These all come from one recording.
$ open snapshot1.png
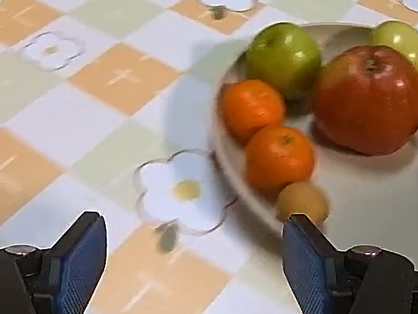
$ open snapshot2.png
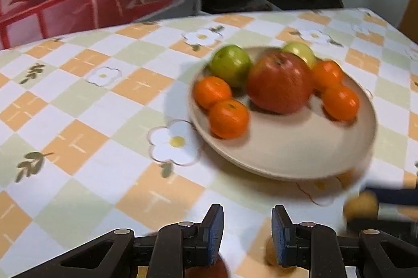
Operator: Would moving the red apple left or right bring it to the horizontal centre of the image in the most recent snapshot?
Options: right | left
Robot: left
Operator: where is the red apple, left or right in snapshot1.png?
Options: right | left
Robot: right
